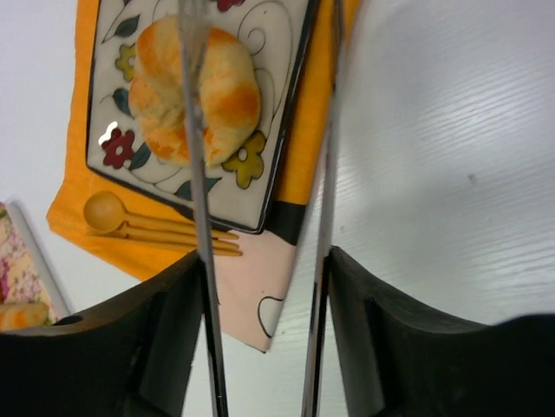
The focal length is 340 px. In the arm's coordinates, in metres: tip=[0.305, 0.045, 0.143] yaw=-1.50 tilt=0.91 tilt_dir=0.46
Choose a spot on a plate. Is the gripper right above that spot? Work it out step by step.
Plate: at (277, 113)
Going straight down, the gripper lands at: (343, 227)
Gap right in the picture ≈ -0.040 m
Gap up in the picture ≈ 0.083 m
Picture right, in the arm's axes = (cos(yaw), sin(yaw)) = (cos(-1.50), sin(-1.50)) = (0.071, -0.997)
Picture up, in the arm's axes = (-sin(yaw), cos(yaw)) = (0.997, 0.071)
Move = gap right · picture right + gap up · picture up = -0.040 · (0.071, -0.997) + 0.083 · (0.997, 0.071) = (0.080, 0.046) m
New position = tip + move = (0.305, 0.045) + (0.080, 0.046) = (0.385, 0.091) m
Length of the move = √(0.080² + 0.046²) = 0.092 m
Lined up (within 0.02 m)? 0.092 ≥ 0.02, so no
